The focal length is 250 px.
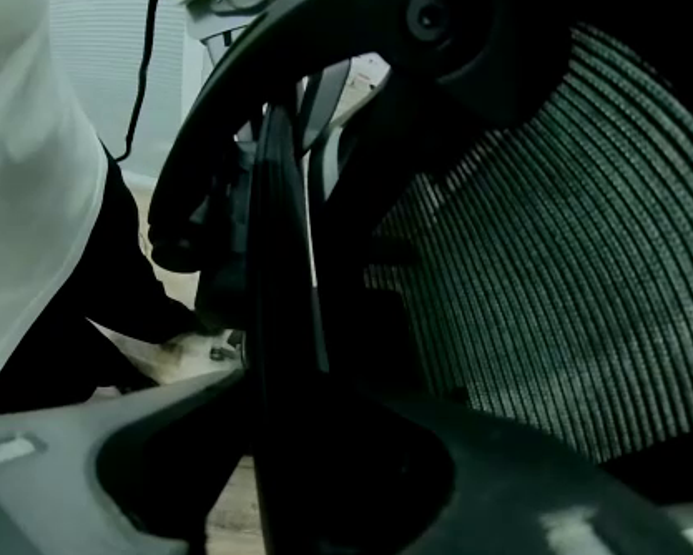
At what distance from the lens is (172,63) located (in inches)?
27.07

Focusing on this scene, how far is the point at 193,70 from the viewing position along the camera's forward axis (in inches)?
28.89

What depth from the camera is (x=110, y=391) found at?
0.742 meters

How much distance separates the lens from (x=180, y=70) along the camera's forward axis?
72.5 centimetres

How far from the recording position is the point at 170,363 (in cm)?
97.4

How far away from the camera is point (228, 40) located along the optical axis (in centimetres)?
11.8

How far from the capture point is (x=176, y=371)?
3.191 ft

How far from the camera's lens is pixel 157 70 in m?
0.690

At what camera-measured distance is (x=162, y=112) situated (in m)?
0.865
